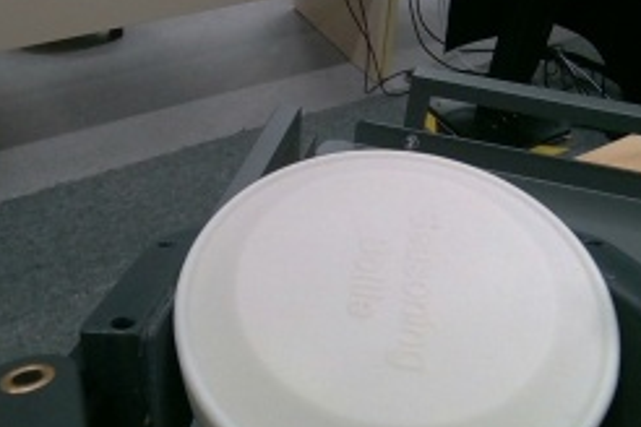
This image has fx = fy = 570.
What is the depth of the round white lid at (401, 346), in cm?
6.9
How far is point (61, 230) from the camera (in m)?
1.370
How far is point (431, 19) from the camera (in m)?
2.026
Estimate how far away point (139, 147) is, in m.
1.589
